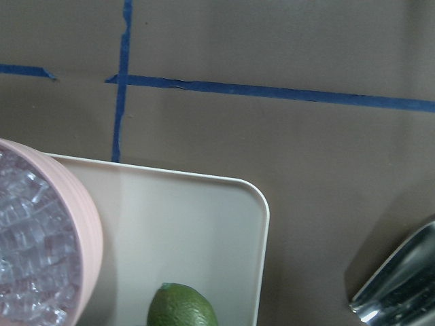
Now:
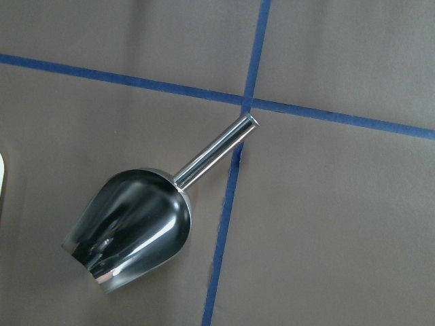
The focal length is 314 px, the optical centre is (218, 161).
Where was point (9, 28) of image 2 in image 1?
[261, 57]
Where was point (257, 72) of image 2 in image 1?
out of view
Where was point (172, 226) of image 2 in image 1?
out of view
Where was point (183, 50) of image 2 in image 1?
out of view
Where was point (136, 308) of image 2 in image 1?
out of view
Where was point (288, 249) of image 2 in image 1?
out of view
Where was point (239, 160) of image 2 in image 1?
out of view
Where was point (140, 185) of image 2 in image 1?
out of view
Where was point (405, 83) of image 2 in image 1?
out of view
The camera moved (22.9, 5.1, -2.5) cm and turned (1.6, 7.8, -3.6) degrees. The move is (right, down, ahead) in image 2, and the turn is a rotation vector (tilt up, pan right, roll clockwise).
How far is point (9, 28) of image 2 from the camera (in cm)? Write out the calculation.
Match in image 1: (261, 57)
Lens distortion: small
Without the rotation = (261, 57) rotated by (-1.6, -7.8, 3.6) degrees = (224, 69)
Shift in x = 224 − 9 = 215 px
Pixels from centre = 224 − 218 = 6 px
Depth = (focal length × move right − pixels from centre × move ahead) / shift = (314 × 22.9 − 6 × (-2.5)) / 215 = (7190.6 − (-15)) / 215 = 7205.6 / 215 = 33.5 cm
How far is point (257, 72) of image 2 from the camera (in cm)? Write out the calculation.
Match in image 1: out of view, so can't triangulate
Depth ≈ 33.4 cm
